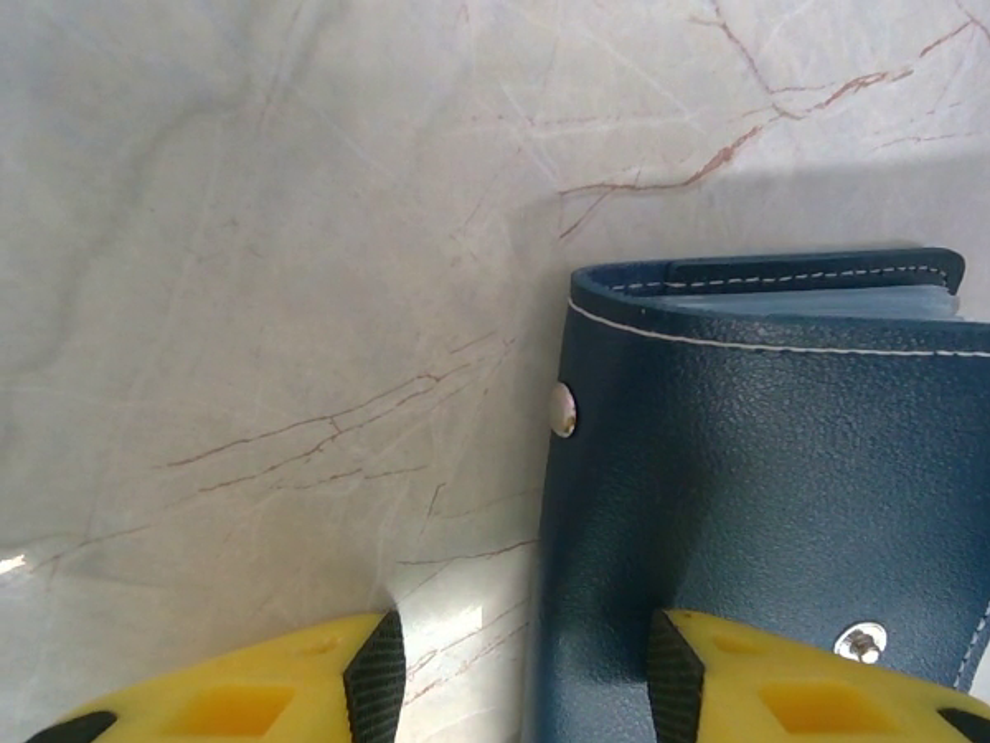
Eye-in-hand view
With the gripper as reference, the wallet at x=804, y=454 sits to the right.
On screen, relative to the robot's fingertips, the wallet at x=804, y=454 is higher.
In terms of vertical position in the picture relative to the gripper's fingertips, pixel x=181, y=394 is further up.
